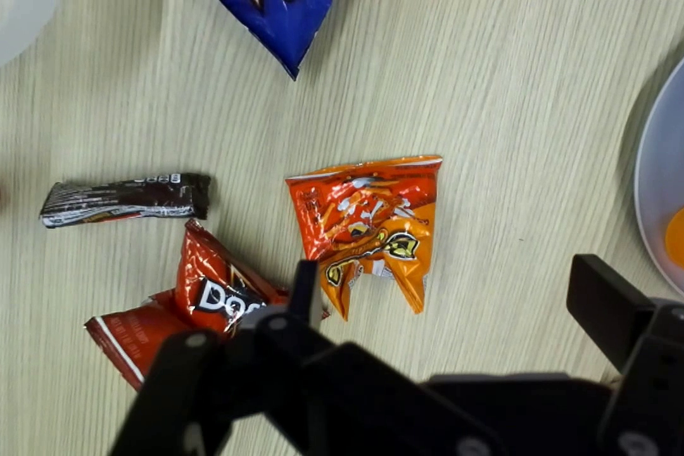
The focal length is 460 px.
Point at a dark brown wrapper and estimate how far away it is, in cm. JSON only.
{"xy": [126, 199], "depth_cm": 34.3}
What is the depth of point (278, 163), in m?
0.369
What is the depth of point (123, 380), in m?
0.406
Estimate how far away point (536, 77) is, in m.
0.354
